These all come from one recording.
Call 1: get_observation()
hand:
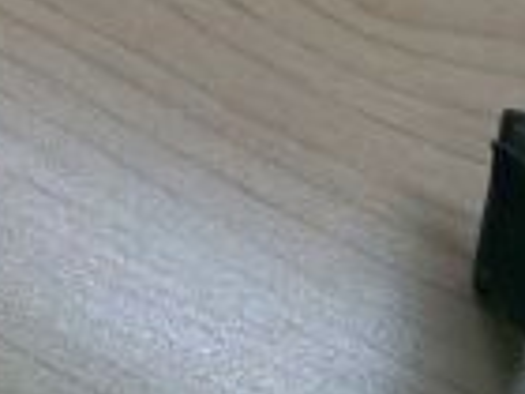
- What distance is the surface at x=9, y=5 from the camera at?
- 4.5 inches
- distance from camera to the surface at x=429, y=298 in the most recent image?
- 4.4 inches
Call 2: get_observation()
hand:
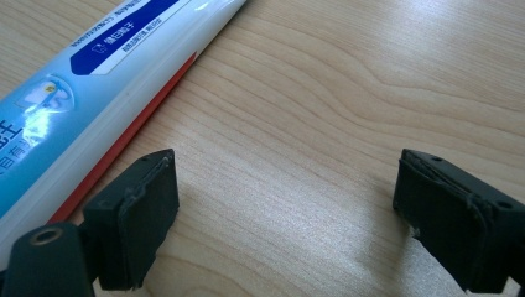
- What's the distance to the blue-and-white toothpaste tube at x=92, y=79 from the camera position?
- 3.7 inches
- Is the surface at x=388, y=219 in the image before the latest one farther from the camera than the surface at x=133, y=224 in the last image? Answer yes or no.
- yes
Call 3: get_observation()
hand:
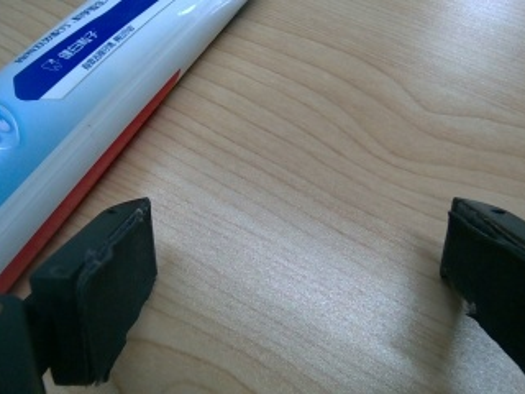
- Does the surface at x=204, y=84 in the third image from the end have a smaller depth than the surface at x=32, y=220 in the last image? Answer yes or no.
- no
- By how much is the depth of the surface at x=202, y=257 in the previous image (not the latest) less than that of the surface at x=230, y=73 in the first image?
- 0.9 inches
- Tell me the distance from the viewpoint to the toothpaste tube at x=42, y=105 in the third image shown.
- 3.7 inches
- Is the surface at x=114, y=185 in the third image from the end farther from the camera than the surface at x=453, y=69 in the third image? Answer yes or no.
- no
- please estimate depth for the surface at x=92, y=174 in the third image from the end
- 4.3 inches
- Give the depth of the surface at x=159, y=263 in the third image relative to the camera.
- 4.2 inches
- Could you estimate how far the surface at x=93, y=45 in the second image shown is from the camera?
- 3.9 inches
